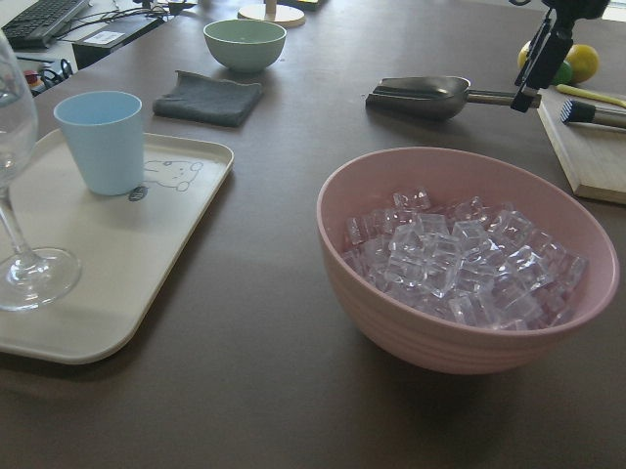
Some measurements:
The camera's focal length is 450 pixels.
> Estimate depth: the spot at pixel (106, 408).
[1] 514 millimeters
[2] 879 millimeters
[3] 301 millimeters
3
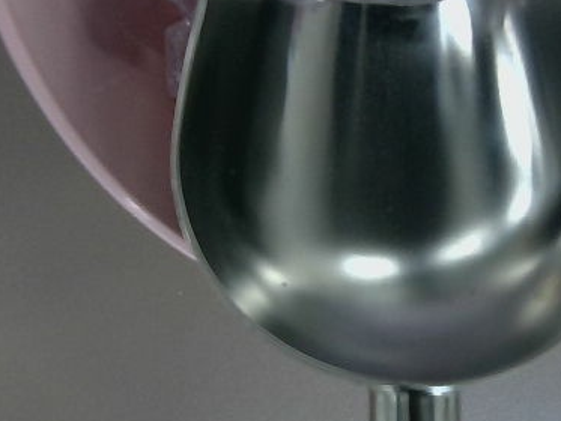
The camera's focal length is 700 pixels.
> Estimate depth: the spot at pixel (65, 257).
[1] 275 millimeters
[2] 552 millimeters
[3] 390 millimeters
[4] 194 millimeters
1
